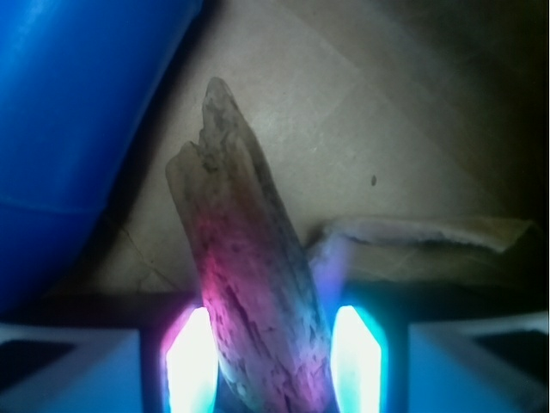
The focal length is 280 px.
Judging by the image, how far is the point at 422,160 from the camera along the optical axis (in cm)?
8.4

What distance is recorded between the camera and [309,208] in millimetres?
86

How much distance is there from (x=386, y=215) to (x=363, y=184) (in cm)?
1.2

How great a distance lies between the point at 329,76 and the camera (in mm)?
84

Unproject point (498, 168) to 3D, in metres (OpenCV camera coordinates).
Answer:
(0.074, -0.013, 0.083)

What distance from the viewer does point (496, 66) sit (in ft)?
0.26

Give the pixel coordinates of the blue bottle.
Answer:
(69, 130)

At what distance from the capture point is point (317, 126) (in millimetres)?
86

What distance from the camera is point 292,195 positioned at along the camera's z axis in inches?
3.40

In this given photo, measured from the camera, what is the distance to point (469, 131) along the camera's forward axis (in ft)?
0.27

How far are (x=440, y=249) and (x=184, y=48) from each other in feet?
0.33

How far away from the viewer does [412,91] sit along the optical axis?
8.3 cm

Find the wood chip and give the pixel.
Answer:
(249, 275)

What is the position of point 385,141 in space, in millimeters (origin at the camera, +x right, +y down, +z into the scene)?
(38, -21, 85)

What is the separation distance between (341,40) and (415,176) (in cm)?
4.7

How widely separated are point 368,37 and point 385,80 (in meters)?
0.01
